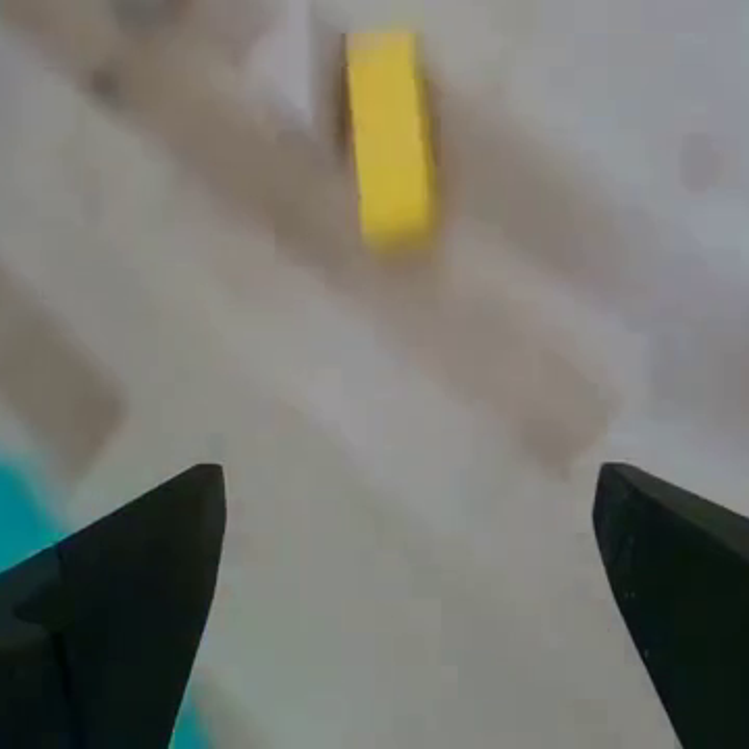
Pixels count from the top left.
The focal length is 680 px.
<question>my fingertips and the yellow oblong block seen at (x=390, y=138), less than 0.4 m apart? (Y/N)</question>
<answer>Y</answer>
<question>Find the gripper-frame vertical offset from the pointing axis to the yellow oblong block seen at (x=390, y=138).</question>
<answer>0.052 m up</answer>
